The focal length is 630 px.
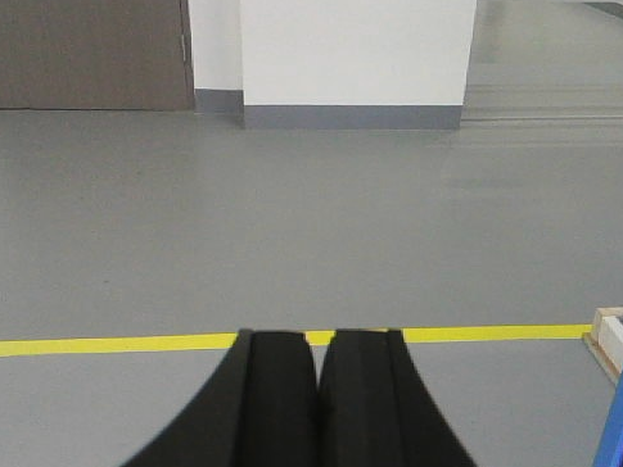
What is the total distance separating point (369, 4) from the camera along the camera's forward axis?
99.12 inches

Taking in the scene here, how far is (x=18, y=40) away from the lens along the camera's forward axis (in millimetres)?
2744

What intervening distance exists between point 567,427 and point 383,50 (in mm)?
1767

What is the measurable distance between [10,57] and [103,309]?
170.1cm

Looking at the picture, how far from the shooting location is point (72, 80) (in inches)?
112.14

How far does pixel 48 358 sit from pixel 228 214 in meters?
0.765

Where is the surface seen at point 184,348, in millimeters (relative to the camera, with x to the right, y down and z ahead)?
(-293, 265, 1482)

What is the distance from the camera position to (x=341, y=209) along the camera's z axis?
6.864ft

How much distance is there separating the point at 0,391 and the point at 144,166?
3.878ft

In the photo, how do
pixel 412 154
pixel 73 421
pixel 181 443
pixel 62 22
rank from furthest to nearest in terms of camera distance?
pixel 62 22, pixel 412 154, pixel 73 421, pixel 181 443

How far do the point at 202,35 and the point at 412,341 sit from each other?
184.8 centimetres

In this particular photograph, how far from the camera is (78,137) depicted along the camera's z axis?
263.5 cm

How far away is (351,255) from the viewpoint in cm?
183.9

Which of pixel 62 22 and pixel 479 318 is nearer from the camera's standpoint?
pixel 479 318

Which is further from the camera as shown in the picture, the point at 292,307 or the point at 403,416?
the point at 292,307

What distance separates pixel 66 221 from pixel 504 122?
1895 millimetres

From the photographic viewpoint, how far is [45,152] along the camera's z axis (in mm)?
2492

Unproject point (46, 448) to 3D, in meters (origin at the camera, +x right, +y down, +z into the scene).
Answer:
(-0.499, 0.406, 1.231)

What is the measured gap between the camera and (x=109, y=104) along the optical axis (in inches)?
114.72

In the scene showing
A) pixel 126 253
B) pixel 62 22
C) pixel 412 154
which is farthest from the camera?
pixel 62 22

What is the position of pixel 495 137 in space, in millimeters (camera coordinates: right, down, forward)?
(781, -407, 2684)

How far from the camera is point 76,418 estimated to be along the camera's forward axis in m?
1.294

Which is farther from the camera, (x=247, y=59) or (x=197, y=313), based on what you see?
(x=247, y=59)
